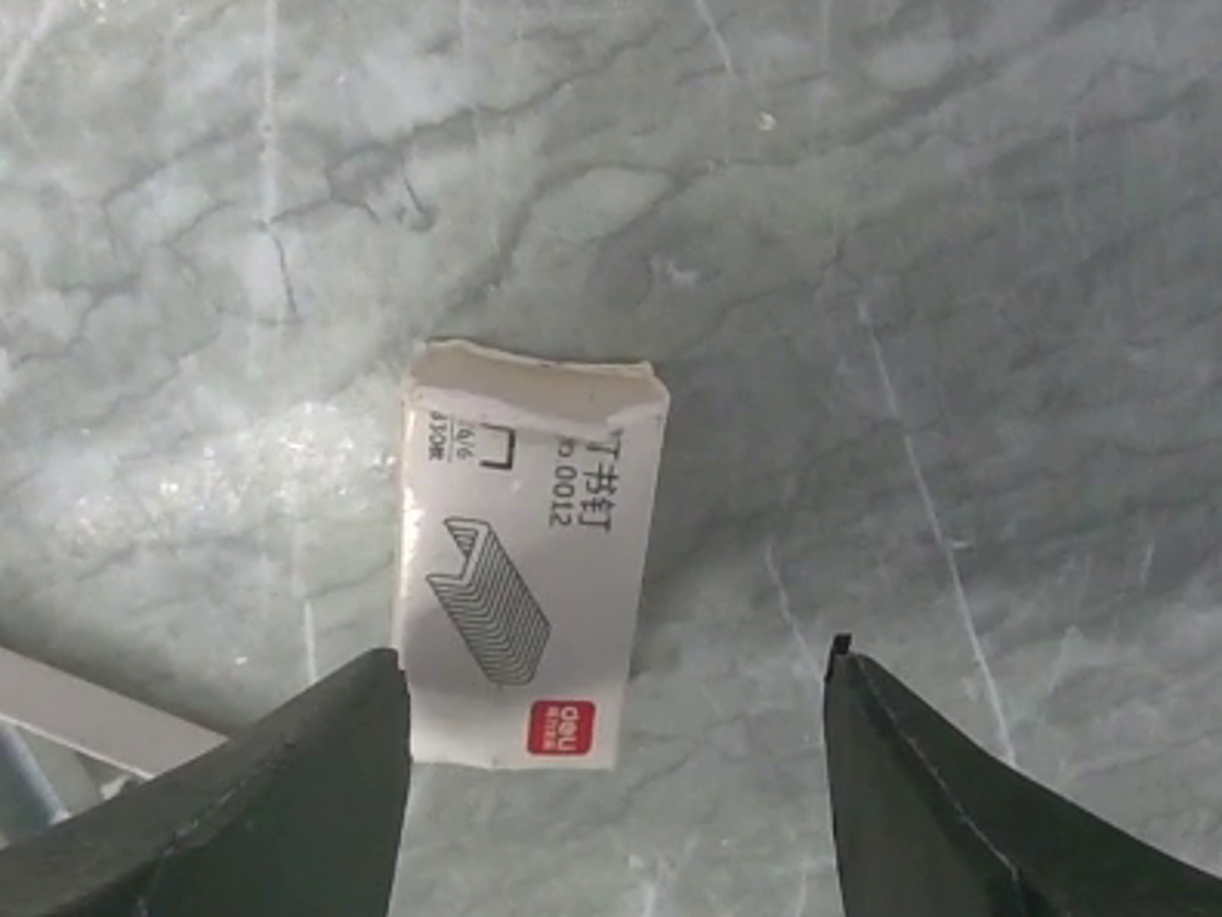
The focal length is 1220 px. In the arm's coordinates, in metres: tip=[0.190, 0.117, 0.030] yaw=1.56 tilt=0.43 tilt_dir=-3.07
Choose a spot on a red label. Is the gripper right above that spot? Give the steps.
Red label: at (563, 720)
Going straight down, the gripper lands at: (619, 653)
Error right in the picture ≈ -0.007 m
Error up in the picture ≈ -0.009 m
Picture right, in the arm's axes = (cos(yaw), sin(yaw)) = (cos(1.56), sin(1.56)) = (0.011, 1.000)
Picture up, in the arm's axes = (-sin(yaw), cos(yaw)) = (-1.000, 0.011)
Move = error right × picture right + error up × picture up = -0.007 × (0.011, 1.000) + (-0.009) × (-1.000, 0.011) = (0.009, -0.007) m
Goal = tip + move = (0.190, 0.117) + (0.009, -0.007) = (0.199, 0.110) m
Length of the move = √(0.009² + (-0.007)²) = 0.011 m
Lined up (within 0.02 m)? 0.011 < 0.02, so yes
